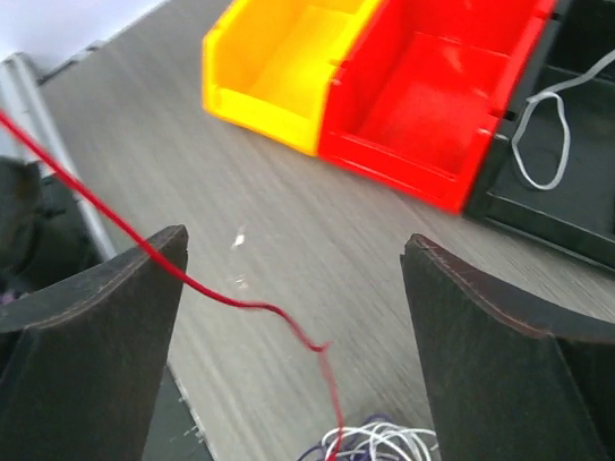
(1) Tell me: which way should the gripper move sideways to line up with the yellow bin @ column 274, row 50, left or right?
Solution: Left
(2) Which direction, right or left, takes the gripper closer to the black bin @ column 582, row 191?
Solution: Right
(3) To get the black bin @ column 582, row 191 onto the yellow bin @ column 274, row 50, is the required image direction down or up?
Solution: Up
